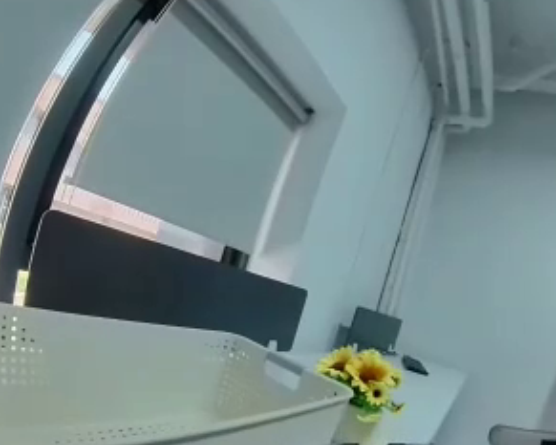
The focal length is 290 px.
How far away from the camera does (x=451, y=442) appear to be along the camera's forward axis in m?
1.407

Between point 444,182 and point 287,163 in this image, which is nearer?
point 287,163

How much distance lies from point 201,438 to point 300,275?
977 millimetres

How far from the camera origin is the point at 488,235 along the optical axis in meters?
1.825

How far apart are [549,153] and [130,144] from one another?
2745 millimetres

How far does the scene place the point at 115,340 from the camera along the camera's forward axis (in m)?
0.337

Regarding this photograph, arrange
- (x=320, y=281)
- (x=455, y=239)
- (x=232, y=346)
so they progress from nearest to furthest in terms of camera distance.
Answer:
(x=232, y=346) < (x=320, y=281) < (x=455, y=239)

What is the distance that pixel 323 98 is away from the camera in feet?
3.914

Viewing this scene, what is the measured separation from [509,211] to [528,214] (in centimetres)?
15.6

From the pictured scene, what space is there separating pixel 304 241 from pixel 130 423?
856 millimetres

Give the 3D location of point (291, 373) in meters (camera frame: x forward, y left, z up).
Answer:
(0.360, -0.010, -0.202)

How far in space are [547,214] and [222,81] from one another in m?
2.287

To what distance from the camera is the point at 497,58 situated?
78.96 inches

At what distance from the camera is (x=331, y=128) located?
3.958 ft

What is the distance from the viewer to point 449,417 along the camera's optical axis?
4.898 ft

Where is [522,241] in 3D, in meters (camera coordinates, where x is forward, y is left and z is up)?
(1.666, -1.781, -0.038)

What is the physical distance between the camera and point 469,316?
5.566 ft

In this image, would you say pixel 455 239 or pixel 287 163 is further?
pixel 455 239

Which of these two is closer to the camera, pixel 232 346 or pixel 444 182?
pixel 232 346

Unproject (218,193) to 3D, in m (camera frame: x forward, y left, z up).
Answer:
(1.053, 0.202, 0.100)

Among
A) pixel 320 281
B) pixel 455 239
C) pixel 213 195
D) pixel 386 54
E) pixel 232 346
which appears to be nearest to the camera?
pixel 232 346

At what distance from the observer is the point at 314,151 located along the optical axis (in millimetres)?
1210

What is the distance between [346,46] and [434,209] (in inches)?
59.39
